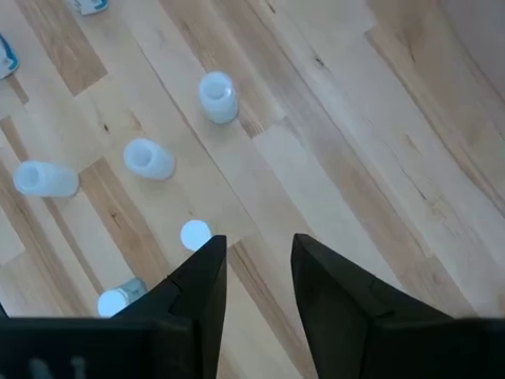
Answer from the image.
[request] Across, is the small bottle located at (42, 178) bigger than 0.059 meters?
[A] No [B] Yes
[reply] [A]
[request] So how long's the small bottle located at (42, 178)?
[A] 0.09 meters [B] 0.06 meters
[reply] [B]
